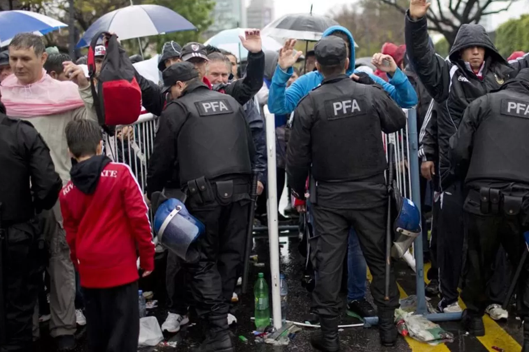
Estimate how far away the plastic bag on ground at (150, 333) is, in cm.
470.3
